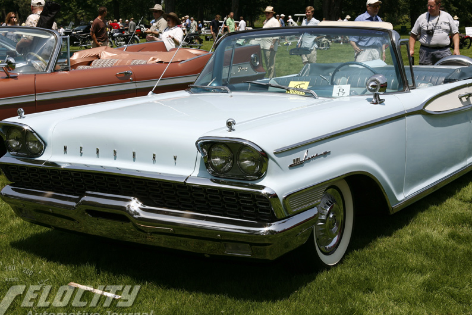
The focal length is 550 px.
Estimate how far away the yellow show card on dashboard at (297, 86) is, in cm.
383.8
